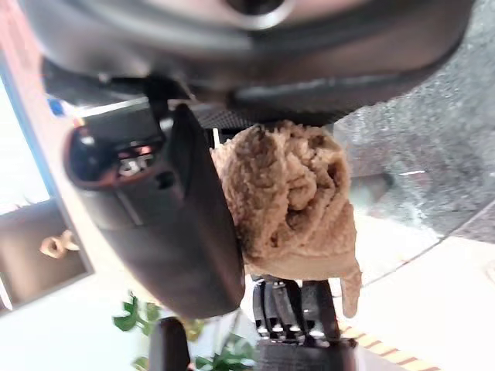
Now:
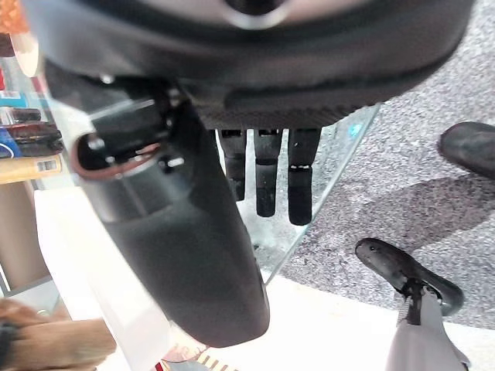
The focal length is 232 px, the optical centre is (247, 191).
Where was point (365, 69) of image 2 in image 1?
on the gripper
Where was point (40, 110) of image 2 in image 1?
hidden
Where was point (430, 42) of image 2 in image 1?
on the gripper
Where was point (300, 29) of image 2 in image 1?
on the gripper
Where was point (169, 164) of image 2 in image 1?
moved
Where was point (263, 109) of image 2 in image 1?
on the gripper
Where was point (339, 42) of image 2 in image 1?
on the gripper
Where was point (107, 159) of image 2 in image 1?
moved
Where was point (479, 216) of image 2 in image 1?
out of view
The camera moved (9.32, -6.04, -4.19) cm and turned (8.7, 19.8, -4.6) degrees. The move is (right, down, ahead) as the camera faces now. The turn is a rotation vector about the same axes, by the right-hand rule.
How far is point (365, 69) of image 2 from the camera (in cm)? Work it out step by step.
Match in image 1: it moves with the camera, so can't triangulate
Depth by eye ≈ 4.8 cm
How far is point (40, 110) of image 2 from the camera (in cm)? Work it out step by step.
Match in image 1: hidden, so can't triangulate
Depth by eye ≈ 54.6 cm
